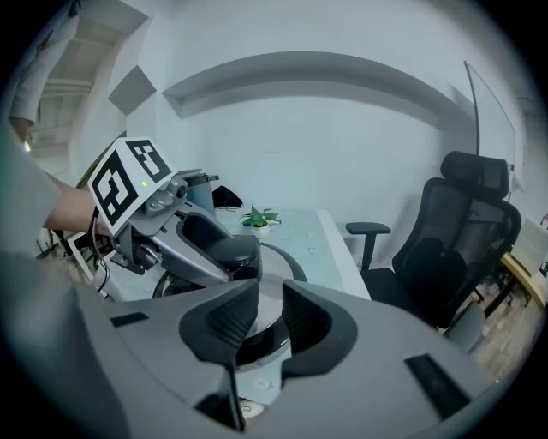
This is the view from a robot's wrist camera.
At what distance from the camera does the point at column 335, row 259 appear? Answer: approx. 11.8 inches
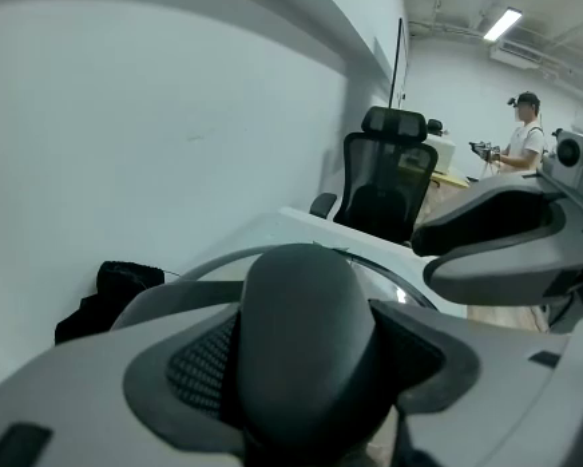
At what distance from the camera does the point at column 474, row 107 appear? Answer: approx. 107.9 inches
